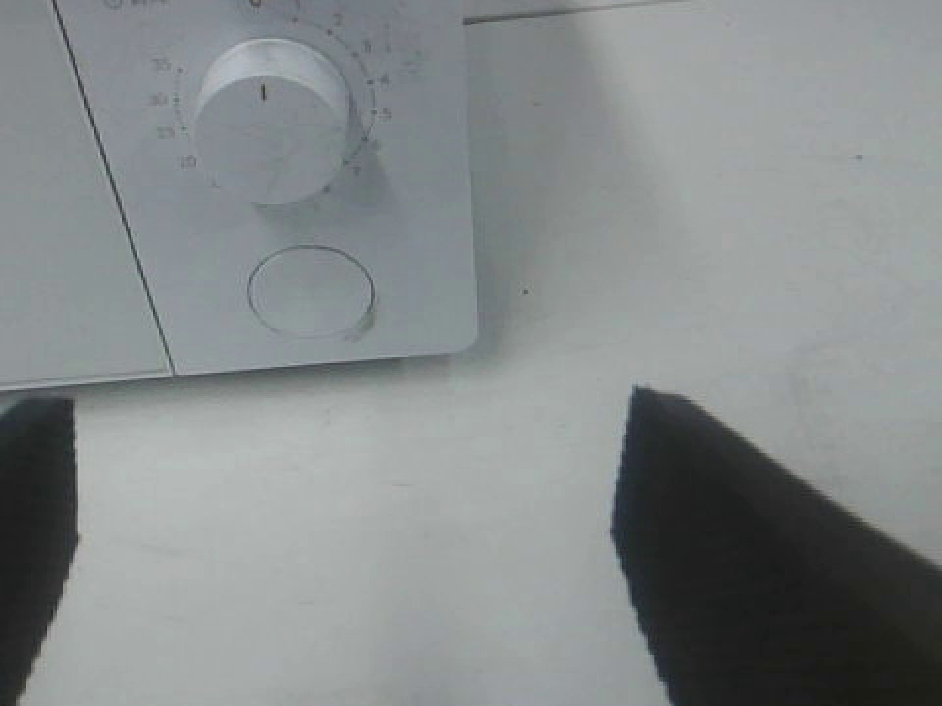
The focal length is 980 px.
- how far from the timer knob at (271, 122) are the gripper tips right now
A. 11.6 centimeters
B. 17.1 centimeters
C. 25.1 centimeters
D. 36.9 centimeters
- A
